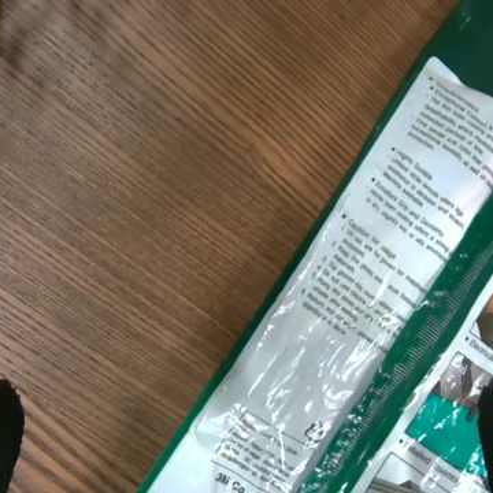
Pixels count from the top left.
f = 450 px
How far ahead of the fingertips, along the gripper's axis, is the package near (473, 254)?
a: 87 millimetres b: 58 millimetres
a
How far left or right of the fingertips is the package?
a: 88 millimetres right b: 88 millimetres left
a
